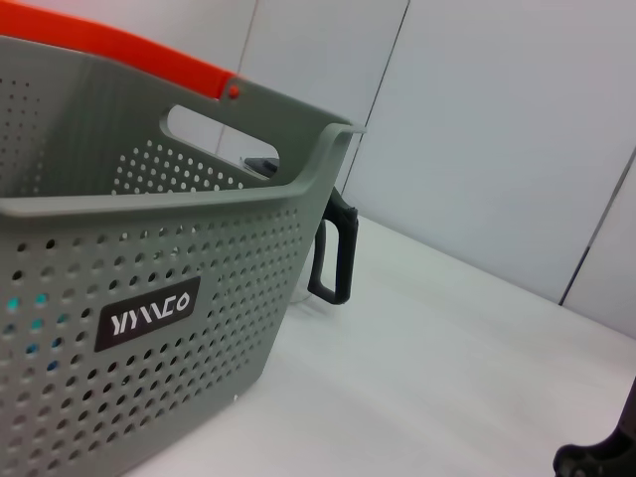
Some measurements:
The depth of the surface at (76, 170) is 50 centimeters.
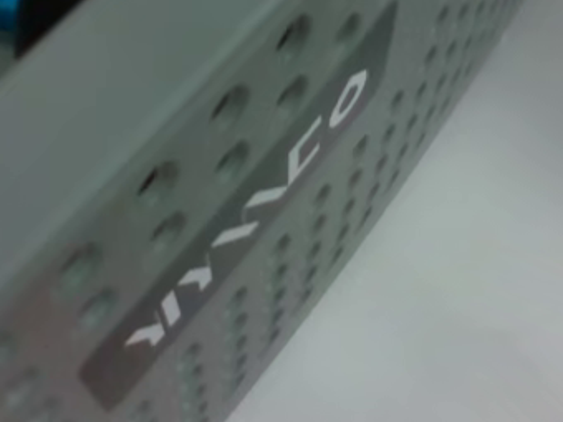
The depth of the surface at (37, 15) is 18 centimeters.
